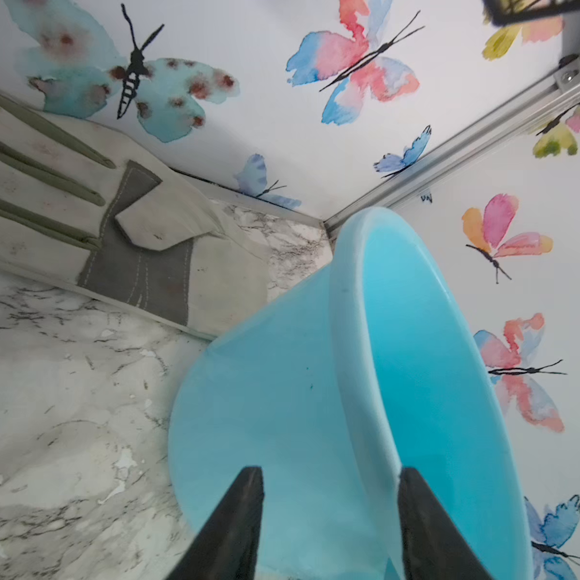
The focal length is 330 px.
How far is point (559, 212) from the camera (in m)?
0.42
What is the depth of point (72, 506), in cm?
17.8
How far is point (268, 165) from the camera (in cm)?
38.7
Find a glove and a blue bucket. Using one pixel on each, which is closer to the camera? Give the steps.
Glove: pixel (56, 202), depth ≈ 21.4 cm
Blue bucket: pixel (342, 389), depth ≈ 11.6 cm
Compare the depths: 11.6 < 21.4
Closer to the camera: blue bucket
